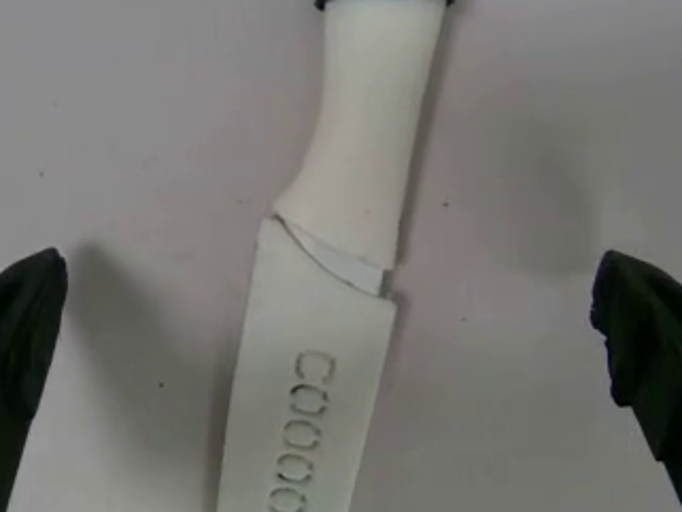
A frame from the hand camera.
lens-to-surface at (173,11) distance = 4.6 inches.
lens-to-surface at (58,37) distance = 4.6 inches.
lens-to-surface at (32,243) distance = 4.9 inches.
lens-to-surface at (338,11) distance = 4.5 inches.
